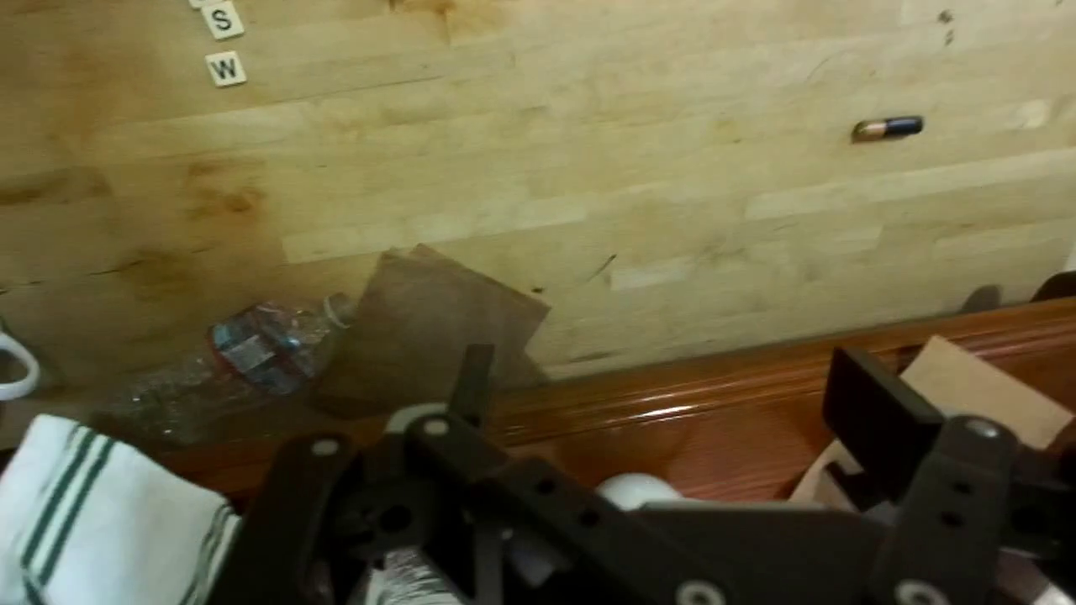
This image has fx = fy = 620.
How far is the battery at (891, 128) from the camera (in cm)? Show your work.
Physical size ~ 5.7 cm
Opposite edges: (851, 133), (923, 125)
Size in pixels = sqrt((923 - 851)**2 + (133 - 125)**2) = 72 px
Depth = focal length * physical size / size in pixels = 620 * 5.7 / 72 = 49.1 cm
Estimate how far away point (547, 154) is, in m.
0.459
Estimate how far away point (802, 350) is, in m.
0.504
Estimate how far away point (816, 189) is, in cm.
51.1
